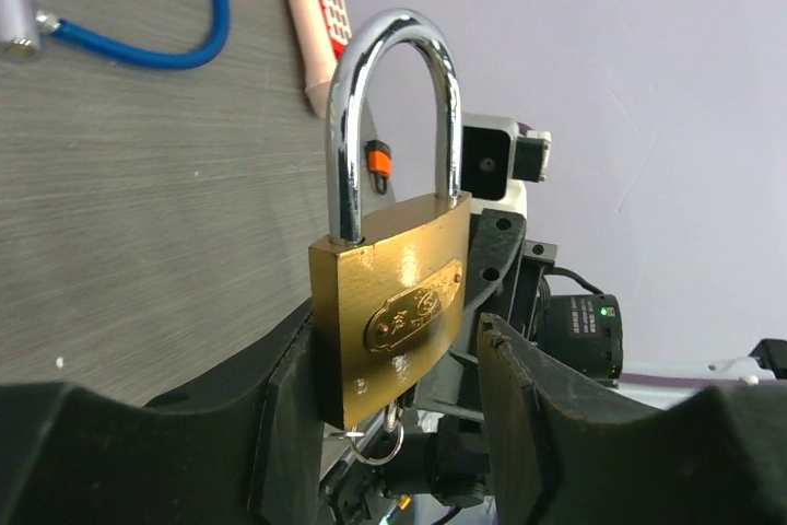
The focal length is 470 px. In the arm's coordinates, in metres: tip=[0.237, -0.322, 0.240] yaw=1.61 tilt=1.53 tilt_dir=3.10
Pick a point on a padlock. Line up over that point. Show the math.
Padlock: pixel (388, 259)
Going straight down, the gripper lands at: (411, 321)
Error right in the picture ≈ -0.036 m
Error up in the picture ≈ -0.004 m
Picture right, in the arm's axes = (cos(yaw), sin(yaw)) = (cos(1.61), sin(1.61)) = (-0.039, 0.999)
Picture up, in the arm's axes = (-sin(yaw), cos(yaw)) = (-0.999, -0.039)
Move = error right * picture right + error up * picture up = -0.036 * (-0.039, 0.999) + (-0.004) * (-0.999, -0.039) = (0.005, -0.036) m
New position = tip + move = (0.237, -0.322) + (0.005, -0.036) = (0.242, -0.358) m
Length of the move = sqrt(0.005^2 + (-0.036)^2) = 0.036 m
Lined up before the move (within 0.02 m)? 0.036 >= 0.02, so no
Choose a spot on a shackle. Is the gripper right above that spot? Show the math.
Shackle: pixel (397, 26)
Going straight down, the gripper lands at: (411, 321)
Error right in the picture ≈ -0.069 m
Error up in the picture ≈ 0.037 m
Picture right, in the arm's axes = (cos(yaw), sin(yaw)) = (cos(1.61), sin(1.61)) = (-0.039, 0.999)
Picture up, in the arm's axes = (-sin(yaw), cos(yaw)) = (-0.999, -0.039)
Move = error right * picture right + error up * picture up = -0.069 * (-0.039, 0.999) + 0.037 * (-0.999, -0.039) = (-0.034, -0.070) m
New position = tip + move = (0.237, -0.322) + (-0.034, -0.070) = (0.203, -0.392) m
Length of the move = sqrt((-0.034)^2 + (-0.070)^2) = 0.078 m
Lined up (within 0.02 m)? 0.078 >= 0.02, so no
